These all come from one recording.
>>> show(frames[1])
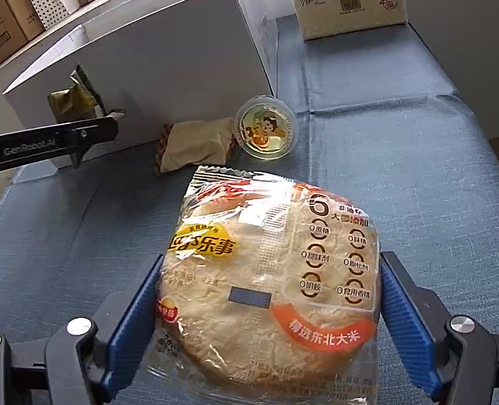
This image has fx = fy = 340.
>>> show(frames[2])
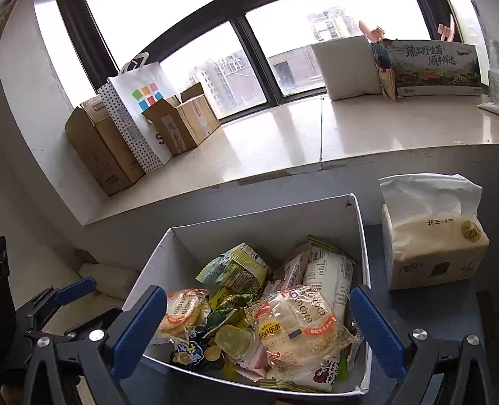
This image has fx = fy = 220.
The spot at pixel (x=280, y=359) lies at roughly 6.3 inches from the camera.
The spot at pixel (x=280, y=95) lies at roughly 30.8 inches from the camera.
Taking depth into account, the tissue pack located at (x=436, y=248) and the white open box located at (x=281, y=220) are 7.7 inches apart.
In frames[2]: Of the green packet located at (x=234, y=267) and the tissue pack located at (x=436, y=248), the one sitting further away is the green packet.
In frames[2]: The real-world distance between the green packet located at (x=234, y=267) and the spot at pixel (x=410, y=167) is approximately 11.1 inches.
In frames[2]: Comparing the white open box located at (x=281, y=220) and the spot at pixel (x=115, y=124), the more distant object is the spot at pixel (x=115, y=124).
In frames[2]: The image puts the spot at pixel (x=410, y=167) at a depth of 10.0 inches.
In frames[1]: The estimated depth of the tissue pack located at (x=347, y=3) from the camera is 12.7 inches.
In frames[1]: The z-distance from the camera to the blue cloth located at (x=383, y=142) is 8.7 inches.
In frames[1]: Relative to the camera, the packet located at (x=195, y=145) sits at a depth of 10.4 inches.
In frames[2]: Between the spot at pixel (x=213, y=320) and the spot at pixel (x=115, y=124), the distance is 30.4 inches.
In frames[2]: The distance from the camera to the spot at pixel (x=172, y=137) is 28.9 inches.
